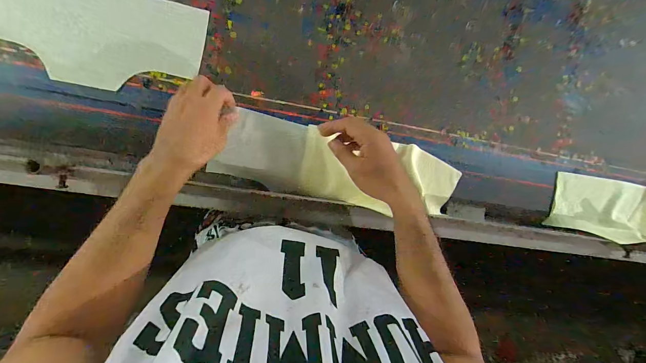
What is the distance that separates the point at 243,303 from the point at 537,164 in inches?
22.85

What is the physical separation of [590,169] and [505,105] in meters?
0.23

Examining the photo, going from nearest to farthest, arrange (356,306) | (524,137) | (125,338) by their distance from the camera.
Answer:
1. (125,338)
2. (356,306)
3. (524,137)

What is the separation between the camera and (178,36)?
0.45 m

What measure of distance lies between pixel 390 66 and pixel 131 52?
409mm

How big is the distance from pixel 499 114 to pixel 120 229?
24.44 inches

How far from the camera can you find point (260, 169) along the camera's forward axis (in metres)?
0.49

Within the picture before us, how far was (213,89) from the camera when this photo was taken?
416mm

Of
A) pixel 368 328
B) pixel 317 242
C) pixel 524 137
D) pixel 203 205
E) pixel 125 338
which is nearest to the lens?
pixel 125 338

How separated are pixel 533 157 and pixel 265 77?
516 millimetres

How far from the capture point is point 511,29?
1.788 ft

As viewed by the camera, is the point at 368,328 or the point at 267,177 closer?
the point at 368,328

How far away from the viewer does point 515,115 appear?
1.793 ft

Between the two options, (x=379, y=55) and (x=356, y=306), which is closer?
(x=356, y=306)

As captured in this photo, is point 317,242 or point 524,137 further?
point 524,137

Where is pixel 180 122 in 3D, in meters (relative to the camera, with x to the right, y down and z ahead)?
(-0.182, -0.075, 0.376)

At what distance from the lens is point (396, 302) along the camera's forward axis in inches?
14.45

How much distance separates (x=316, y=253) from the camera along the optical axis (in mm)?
396

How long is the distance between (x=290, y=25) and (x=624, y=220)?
74.2 cm

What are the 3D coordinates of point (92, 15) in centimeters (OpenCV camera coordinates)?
(-33.4, -24.0, 42.9)

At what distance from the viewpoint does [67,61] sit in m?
0.42

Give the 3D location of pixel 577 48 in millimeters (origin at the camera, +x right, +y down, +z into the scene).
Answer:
(486, -253, 564)

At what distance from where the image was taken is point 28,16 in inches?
16.24
